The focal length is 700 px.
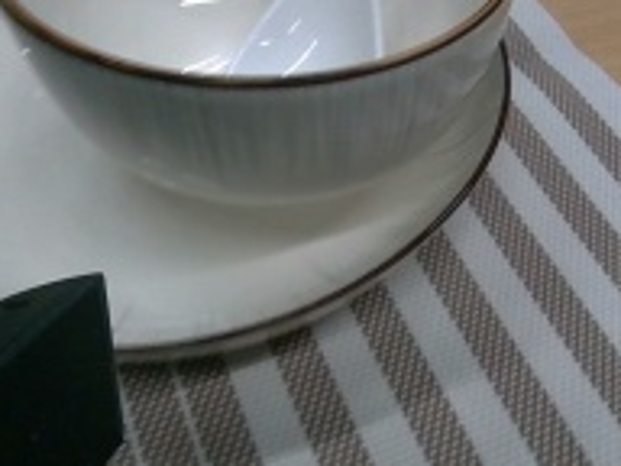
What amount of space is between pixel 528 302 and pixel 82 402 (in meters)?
0.128

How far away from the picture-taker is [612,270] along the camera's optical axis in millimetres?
184

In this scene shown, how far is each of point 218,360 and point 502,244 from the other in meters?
0.083

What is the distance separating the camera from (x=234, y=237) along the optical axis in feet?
0.643

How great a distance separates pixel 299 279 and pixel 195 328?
0.097 ft

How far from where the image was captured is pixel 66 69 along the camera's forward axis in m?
0.138

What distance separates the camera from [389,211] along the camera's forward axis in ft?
0.617

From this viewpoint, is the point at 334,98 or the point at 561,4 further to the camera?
the point at 561,4

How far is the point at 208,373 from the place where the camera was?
172 mm

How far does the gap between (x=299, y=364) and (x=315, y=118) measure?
0.067m

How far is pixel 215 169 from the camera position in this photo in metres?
0.145

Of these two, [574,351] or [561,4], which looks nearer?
[574,351]

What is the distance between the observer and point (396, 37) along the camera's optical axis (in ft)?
0.603

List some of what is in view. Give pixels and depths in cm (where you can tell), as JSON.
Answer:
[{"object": "striped placemat", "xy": [486, 428], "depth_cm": 15.8}, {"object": "white bowl", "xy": [244, 40]}]

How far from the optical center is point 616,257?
18.7 cm

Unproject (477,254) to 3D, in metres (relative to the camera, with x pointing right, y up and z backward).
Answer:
(0.046, -0.006, -0.190)

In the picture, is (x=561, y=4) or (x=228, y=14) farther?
(x=561, y=4)

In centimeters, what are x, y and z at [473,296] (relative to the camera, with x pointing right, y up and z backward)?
(4.3, -1.7, -18.2)
